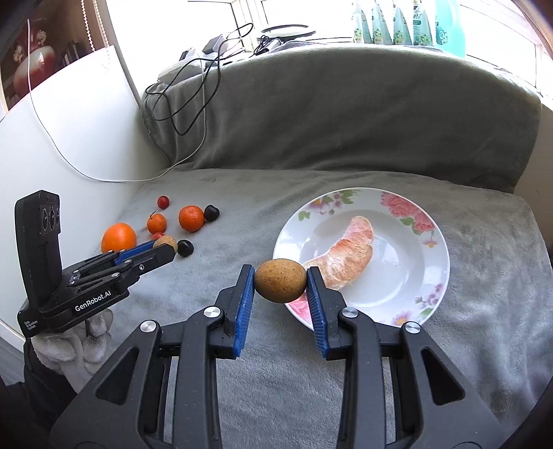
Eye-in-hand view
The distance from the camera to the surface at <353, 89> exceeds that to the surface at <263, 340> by 7.2 centimetres.
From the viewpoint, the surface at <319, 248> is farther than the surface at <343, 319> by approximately 16.0 centimetres.
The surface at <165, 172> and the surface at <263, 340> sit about 47.2 centimetres from each other.
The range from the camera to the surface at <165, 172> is 48.3 centimetres.
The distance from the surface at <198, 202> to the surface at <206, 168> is 13.2 centimetres.
